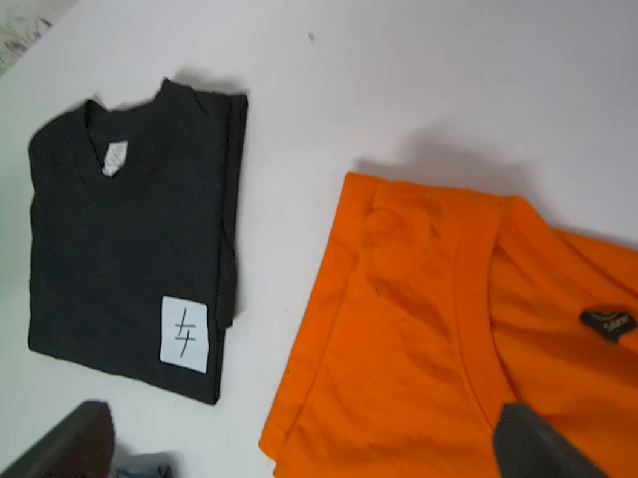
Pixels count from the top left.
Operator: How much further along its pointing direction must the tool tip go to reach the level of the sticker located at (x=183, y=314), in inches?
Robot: 7.5 in ahead.
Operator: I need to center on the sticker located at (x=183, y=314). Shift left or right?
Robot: For the sticker located at (x=183, y=314), it's left.
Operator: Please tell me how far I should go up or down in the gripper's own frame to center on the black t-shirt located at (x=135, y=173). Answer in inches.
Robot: Go 2.5 in down.
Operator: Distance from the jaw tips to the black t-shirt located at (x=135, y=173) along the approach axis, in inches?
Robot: 10.9 in forward.
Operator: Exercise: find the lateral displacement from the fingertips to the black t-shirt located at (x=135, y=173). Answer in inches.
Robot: Something like 5.8 in to the left.
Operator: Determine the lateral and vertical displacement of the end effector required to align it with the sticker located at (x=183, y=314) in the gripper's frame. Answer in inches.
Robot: Move 3.6 in to the left and 5.6 in down.
